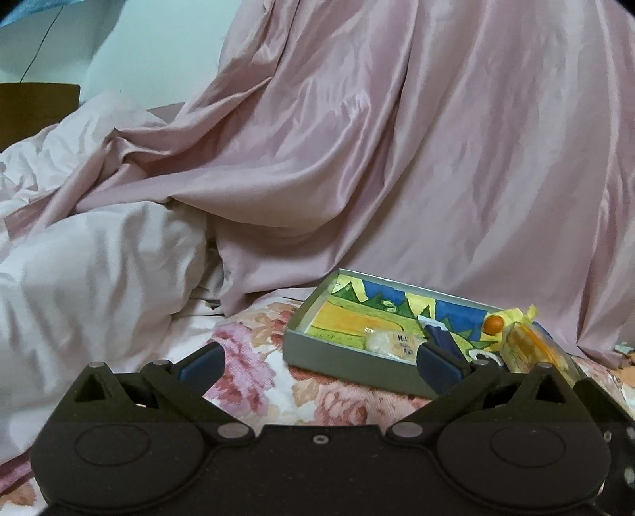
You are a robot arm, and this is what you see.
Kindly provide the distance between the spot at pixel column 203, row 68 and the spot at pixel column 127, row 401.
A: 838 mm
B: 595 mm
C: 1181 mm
A: 838 mm
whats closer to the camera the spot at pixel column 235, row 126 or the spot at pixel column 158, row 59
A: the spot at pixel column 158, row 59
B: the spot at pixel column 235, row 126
B: the spot at pixel column 235, row 126
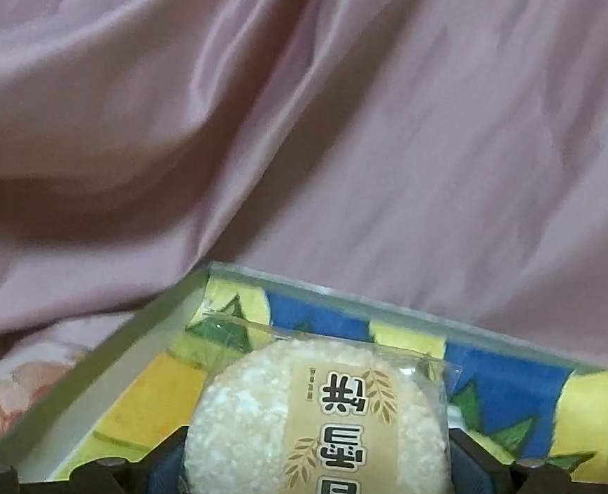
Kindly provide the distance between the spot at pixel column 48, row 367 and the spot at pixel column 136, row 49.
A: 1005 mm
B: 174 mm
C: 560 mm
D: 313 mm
B: 174 mm
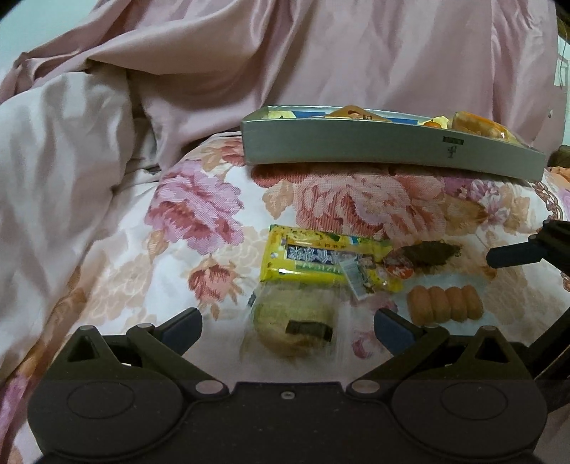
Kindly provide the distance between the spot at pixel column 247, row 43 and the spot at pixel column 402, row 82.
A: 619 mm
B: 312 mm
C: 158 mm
B: 312 mm
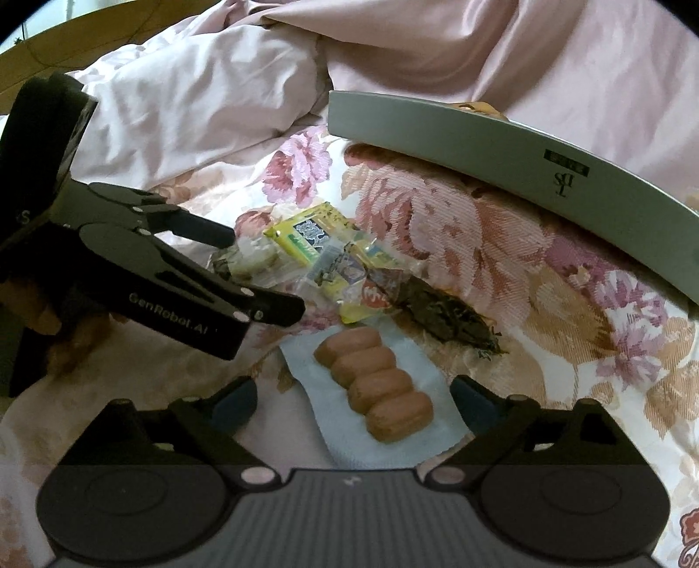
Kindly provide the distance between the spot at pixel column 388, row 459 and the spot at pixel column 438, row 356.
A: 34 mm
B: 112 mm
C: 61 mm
C: 61 mm
